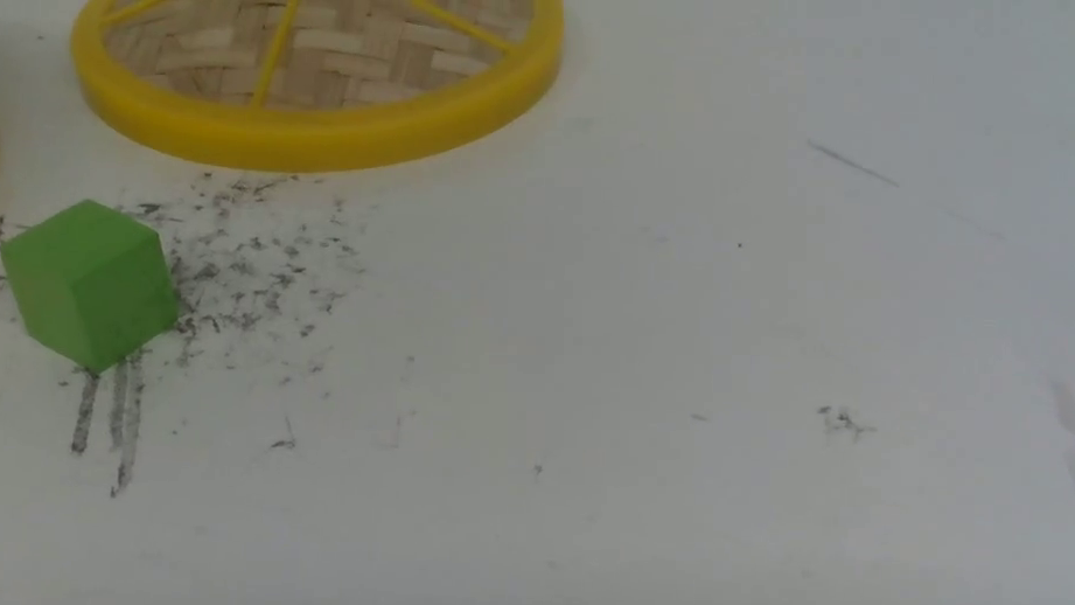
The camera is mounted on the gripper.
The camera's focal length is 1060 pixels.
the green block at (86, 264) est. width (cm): 5.0
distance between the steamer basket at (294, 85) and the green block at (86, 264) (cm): 15.3
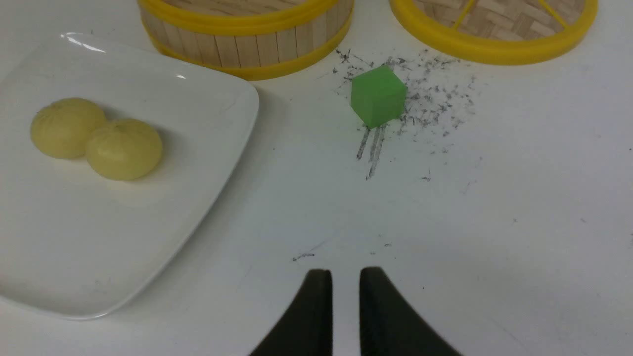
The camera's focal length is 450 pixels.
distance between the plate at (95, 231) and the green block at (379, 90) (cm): 24.6
